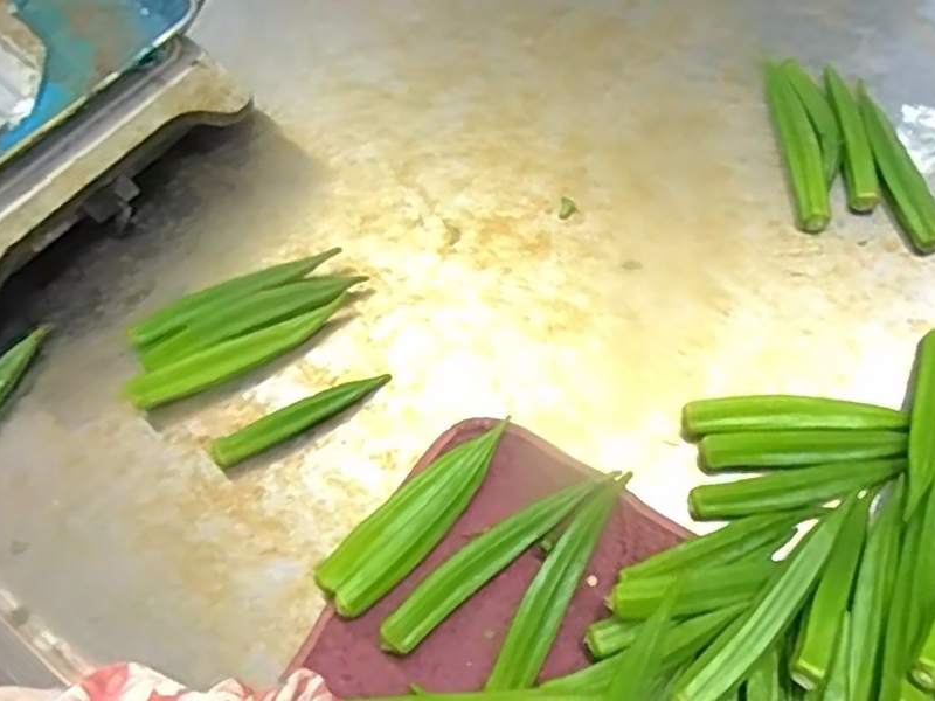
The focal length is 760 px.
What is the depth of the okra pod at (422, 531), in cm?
46.8
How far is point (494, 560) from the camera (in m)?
0.443
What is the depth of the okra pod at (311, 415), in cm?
50.9
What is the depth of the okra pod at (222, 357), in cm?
52.3
